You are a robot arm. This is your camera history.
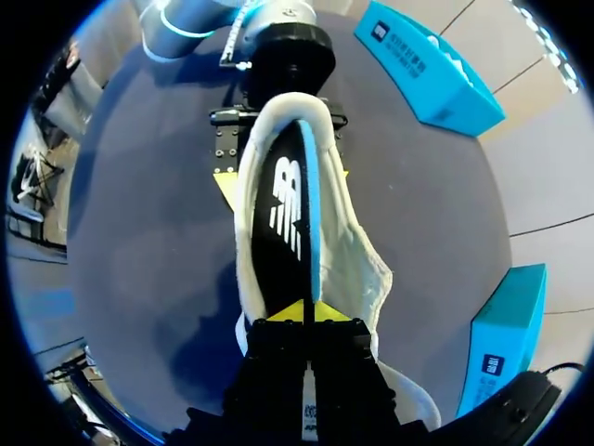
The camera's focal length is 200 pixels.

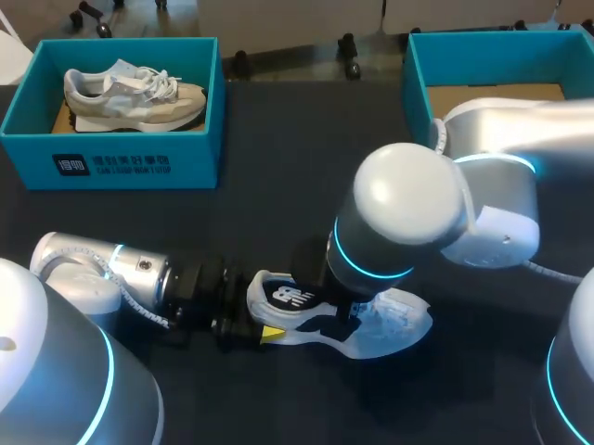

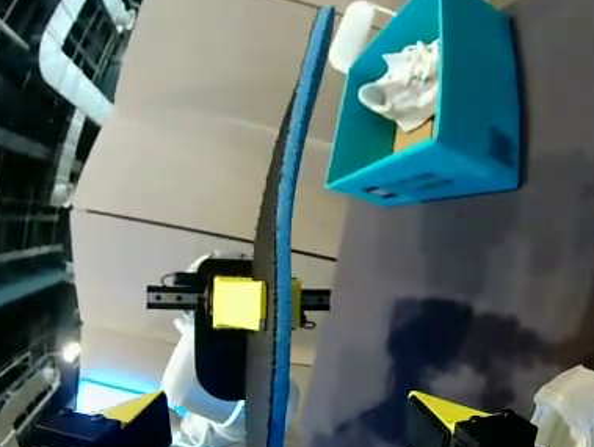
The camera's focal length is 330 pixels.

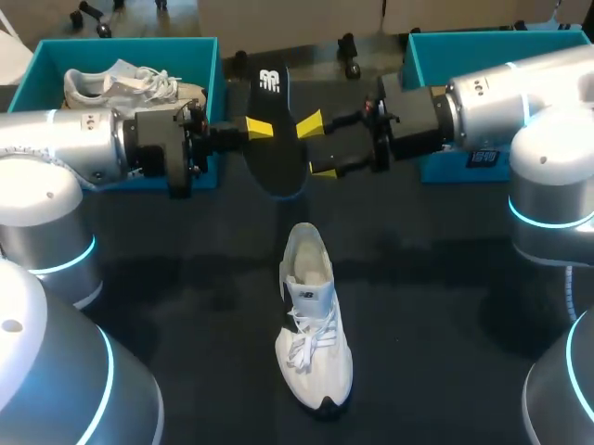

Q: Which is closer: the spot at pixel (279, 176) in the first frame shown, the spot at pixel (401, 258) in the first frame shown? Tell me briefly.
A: Looks like the spot at pixel (279, 176) in the first frame shown.
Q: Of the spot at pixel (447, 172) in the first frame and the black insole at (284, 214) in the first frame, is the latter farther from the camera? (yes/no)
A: no
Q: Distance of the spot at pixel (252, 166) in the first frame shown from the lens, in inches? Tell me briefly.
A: It's about 4.4 inches away.
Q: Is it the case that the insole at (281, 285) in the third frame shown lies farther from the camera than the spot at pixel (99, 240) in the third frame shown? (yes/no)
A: no
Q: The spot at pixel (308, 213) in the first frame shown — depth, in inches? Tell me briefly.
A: Close to 3.8 inches.
